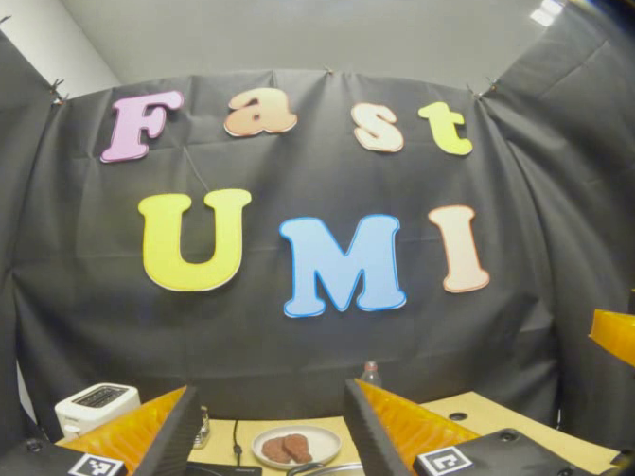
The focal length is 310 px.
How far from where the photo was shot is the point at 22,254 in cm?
66.8

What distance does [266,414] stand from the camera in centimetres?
74.7

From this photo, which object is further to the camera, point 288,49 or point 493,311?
point 288,49

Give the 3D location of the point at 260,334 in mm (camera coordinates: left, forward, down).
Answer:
(156, 811, 313)

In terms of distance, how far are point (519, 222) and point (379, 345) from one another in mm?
689

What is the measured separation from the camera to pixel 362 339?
0.84 meters

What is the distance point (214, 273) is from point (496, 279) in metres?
0.91

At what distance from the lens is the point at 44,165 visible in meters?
0.78

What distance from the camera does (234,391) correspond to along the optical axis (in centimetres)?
75.1

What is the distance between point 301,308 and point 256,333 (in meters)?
0.15

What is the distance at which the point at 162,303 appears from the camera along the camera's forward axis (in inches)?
30.51

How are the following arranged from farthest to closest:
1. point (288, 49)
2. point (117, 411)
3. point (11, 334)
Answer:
point (288, 49) → point (11, 334) → point (117, 411)

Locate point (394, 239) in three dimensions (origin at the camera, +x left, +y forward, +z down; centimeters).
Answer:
(-24.7, 95.0, 0.5)

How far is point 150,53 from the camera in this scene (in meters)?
2.04

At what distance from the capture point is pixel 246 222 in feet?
2.94

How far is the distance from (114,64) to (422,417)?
3.44m

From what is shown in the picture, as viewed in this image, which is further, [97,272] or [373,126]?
[373,126]

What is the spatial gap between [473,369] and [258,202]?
934 millimetres

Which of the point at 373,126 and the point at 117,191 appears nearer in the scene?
the point at 117,191

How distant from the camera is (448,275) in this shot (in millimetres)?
899

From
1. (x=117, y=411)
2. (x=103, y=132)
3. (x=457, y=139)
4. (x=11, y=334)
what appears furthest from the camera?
(x=457, y=139)

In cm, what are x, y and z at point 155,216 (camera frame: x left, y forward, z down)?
(49.7, 83.9, -8.4)

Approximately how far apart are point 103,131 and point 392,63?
263.3 cm
